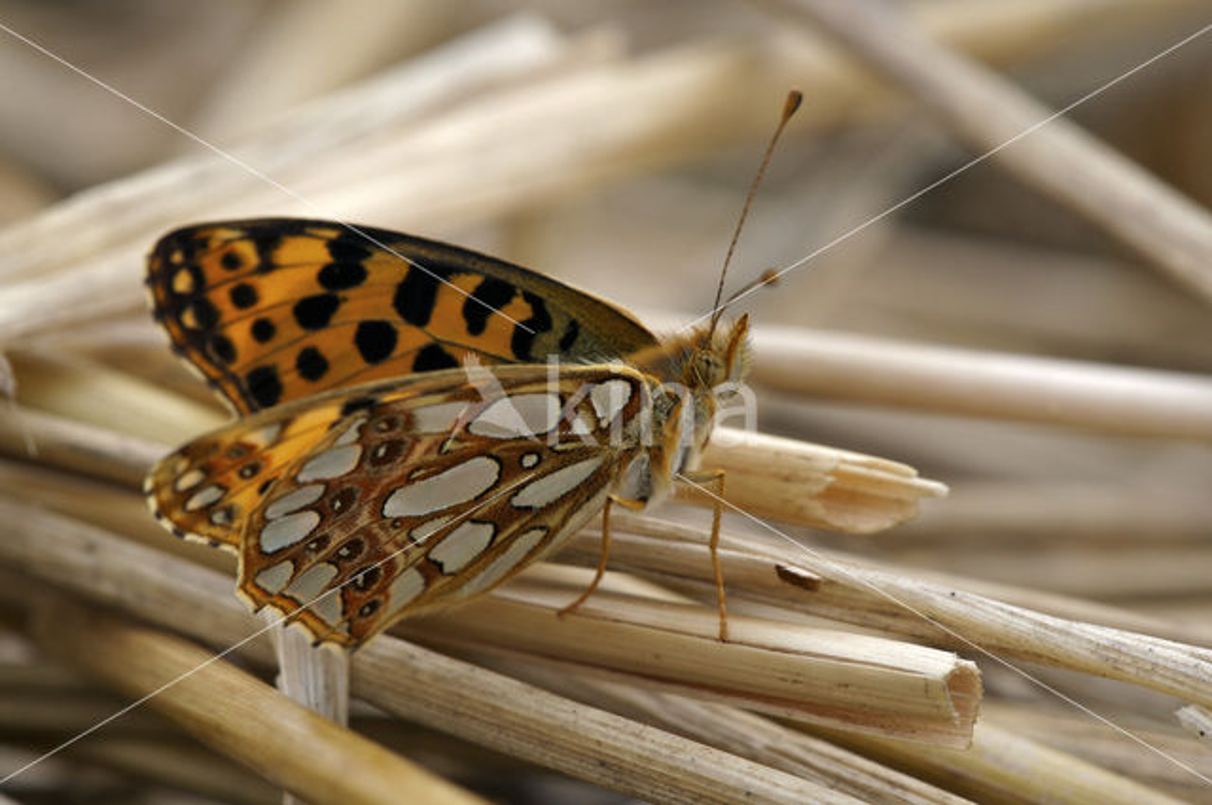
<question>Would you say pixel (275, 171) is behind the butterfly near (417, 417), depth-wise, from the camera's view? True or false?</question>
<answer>True</answer>
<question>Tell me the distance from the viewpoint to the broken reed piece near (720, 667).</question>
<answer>Around 7.7 cm</answer>
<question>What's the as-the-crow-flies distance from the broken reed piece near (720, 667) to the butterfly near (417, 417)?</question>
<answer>Around 1.7 cm</answer>
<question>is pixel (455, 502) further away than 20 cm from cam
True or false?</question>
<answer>False</answer>
